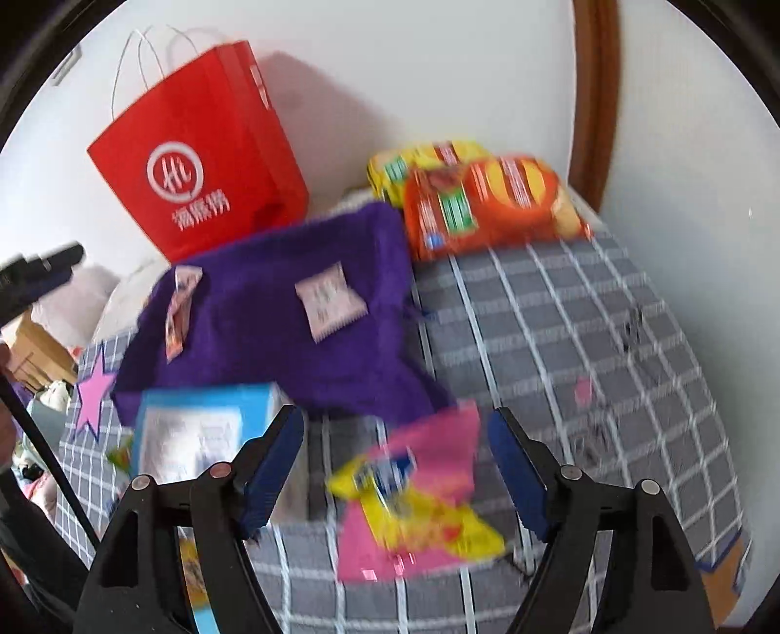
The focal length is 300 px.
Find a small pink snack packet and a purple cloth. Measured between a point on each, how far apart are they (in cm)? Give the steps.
Small pink snack packet: pixel (331, 305), depth ≈ 26.1 cm
Purple cloth: pixel (250, 333), depth ≈ 28.0 cm
Gap across the image ≈ 9.4 cm
Depth gap = 28.0 − 26.1 = 1.9 cm
Total distance = √(gap across the image² + depth gap²) = √(9.4² + 1.9²) = 9.6 cm
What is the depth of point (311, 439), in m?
0.212
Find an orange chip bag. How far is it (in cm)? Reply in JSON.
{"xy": [499, 201], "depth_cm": 26.4}
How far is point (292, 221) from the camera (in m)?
0.353
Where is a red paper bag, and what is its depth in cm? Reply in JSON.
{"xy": [199, 159], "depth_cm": 24.4}
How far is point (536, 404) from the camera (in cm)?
19.4
